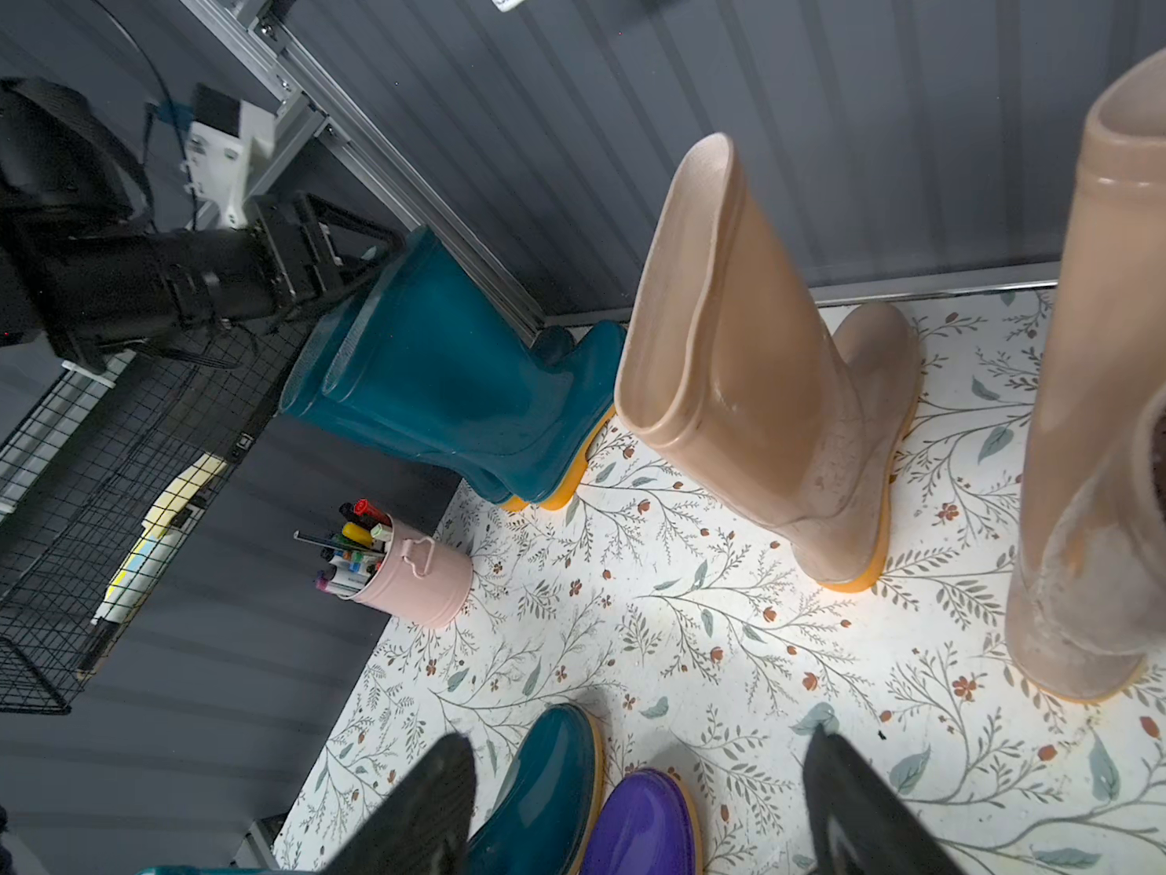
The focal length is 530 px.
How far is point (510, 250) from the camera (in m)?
0.762
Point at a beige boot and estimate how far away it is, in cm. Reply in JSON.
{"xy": [772, 404], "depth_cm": 25.8}
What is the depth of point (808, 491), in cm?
29.1
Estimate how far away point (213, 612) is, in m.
0.595
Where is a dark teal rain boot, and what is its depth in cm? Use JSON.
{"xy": [525, 852], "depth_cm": 38.7}
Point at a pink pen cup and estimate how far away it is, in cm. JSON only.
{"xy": [421, 583], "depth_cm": 57.9}
